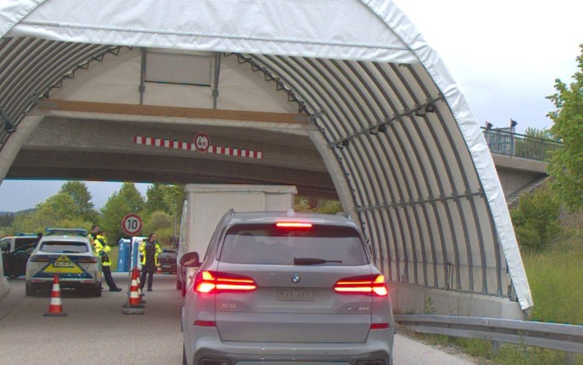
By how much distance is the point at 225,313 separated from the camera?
8.52m

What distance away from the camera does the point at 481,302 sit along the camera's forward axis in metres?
17.8

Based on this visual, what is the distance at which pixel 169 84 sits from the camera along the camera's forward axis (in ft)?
85.4

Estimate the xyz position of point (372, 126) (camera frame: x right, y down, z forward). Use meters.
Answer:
(1.82, -1.21, 22.31)

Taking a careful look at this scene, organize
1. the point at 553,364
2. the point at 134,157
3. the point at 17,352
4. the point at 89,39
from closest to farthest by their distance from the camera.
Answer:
the point at 553,364
the point at 17,352
the point at 89,39
the point at 134,157

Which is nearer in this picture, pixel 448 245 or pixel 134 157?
pixel 448 245

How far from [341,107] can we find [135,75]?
224 inches

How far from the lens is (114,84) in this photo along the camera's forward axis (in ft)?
84.5

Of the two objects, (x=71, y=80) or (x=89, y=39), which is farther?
(x=71, y=80)

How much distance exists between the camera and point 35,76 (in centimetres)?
2227

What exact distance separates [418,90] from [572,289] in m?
4.61

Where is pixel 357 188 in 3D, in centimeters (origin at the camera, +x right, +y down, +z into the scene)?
(176, 15, 2628)

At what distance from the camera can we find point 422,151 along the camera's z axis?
2013 cm

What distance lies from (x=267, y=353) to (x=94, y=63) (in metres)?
18.5

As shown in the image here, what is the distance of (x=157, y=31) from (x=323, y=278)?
843 centimetres

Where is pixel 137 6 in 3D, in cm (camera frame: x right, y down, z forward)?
(-244, -265, 1598)

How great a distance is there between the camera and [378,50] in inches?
655

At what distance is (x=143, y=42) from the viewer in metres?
15.9

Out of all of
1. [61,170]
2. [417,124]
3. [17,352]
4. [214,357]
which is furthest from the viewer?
[61,170]

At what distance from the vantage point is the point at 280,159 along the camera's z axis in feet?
138

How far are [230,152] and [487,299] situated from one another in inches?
940

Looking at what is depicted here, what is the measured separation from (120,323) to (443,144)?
22.5 ft

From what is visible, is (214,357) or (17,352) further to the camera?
(17,352)
